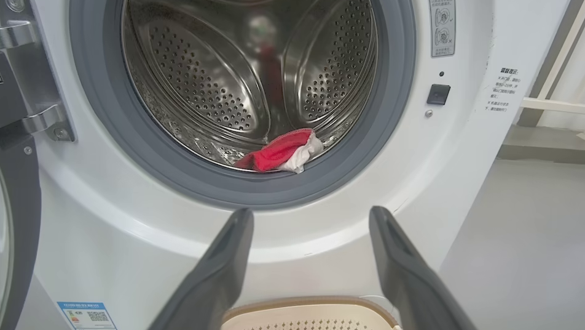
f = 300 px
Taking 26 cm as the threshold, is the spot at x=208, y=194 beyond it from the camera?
Yes
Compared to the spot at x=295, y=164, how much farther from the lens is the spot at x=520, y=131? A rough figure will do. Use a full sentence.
Seen from the camera, the spot at x=520, y=131 lies further off than the spot at x=295, y=164 by about 101 cm.
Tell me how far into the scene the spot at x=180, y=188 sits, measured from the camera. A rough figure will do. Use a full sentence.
The spot at x=180, y=188 lies at roughly 38 cm from the camera.
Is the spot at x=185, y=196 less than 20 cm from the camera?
No
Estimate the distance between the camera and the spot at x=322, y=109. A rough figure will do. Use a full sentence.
The camera's distance to the spot at x=322, y=109 comes out to 72 cm.
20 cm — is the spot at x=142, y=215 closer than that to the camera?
No
